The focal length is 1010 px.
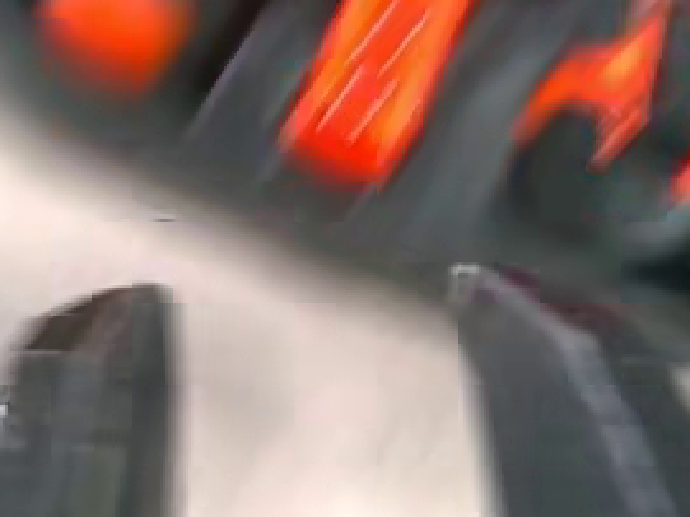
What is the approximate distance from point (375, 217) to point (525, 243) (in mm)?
22

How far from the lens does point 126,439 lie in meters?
0.067

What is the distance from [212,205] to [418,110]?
0.111 feet

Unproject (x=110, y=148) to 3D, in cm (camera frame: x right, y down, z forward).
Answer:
(-3.3, -1.6, 14.0)

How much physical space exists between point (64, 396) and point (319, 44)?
9.2cm

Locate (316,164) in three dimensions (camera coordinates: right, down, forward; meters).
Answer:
(-0.004, -0.013, 0.144)

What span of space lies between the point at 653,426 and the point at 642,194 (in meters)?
0.089

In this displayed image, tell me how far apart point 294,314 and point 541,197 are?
0.040 metres

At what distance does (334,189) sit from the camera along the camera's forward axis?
0.472ft

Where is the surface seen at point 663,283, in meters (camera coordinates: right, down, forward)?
(0.044, 0.004, 0.148)

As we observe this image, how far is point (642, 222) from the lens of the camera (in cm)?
15.3

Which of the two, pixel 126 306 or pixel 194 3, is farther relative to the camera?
pixel 194 3

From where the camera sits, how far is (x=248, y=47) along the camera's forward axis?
0.480 ft

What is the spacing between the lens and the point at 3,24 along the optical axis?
0.453 ft

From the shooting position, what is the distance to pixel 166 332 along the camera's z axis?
0.360ft

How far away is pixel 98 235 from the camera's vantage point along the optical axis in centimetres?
13.6

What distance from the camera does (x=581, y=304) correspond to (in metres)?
0.093

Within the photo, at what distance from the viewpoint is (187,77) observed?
142mm

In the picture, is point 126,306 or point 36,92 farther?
point 36,92

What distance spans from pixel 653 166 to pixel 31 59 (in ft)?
0.306
